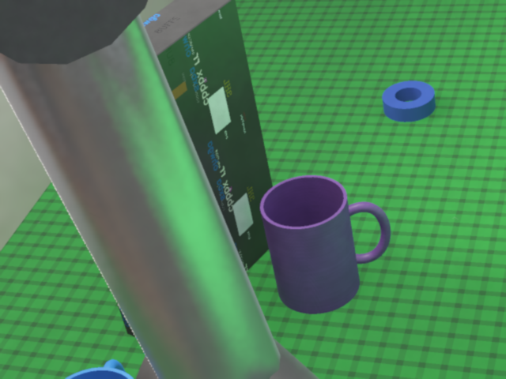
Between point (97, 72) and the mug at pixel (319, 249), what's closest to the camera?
point (97, 72)
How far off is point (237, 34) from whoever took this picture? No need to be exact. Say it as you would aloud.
ninety-seven centimetres
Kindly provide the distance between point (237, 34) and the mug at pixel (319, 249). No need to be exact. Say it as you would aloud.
twenty-one centimetres
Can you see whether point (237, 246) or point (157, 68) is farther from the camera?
point (237, 246)
